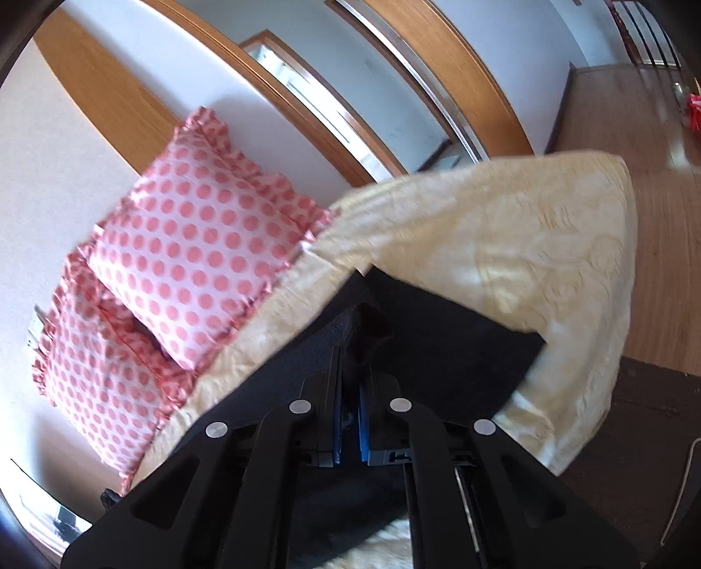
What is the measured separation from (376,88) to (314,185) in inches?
83.79

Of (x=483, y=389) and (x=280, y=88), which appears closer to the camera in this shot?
(x=483, y=389)

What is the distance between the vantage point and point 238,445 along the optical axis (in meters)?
0.064

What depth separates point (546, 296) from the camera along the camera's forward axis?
118 millimetres

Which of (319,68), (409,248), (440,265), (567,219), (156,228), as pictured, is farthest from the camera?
(319,68)

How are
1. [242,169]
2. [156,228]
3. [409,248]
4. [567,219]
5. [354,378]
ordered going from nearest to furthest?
[354,378], [567,219], [409,248], [156,228], [242,169]

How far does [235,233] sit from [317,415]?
16.35 inches

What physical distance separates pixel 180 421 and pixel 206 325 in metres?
0.186

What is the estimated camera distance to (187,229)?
0.399m

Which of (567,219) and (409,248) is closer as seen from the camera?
(567,219)

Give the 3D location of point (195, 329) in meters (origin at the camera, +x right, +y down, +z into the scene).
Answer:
(-0.281, 0.081, 0.426)

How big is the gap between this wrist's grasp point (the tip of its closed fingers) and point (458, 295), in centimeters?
8.3

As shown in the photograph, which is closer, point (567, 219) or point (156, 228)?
point (567, 219)

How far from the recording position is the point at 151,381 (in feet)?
1.421

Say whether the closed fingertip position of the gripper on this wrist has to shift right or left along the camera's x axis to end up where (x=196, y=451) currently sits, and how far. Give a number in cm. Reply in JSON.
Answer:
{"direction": "left", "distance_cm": 4.3}

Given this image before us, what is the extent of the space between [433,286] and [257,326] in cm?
28.2

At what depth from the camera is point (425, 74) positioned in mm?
1034

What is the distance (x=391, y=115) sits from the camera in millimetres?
2167

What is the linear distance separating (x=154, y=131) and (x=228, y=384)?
59.4cm

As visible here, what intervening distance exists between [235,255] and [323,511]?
0.401 m

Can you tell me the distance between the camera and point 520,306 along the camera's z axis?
4.98 inches

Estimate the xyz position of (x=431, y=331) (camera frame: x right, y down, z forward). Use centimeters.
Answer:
(5.0, 2.8, 15.9)

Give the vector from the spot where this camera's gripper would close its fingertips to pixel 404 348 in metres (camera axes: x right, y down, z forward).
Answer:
(0.033, 0.003, 0.036)

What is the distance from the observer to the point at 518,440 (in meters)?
0.084

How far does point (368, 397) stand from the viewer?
8.3 centimetres

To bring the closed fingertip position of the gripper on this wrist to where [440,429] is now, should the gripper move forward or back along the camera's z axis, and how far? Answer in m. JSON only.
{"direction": "back", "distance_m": 0.065}

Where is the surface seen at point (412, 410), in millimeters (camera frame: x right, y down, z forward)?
(19, 38, 73)
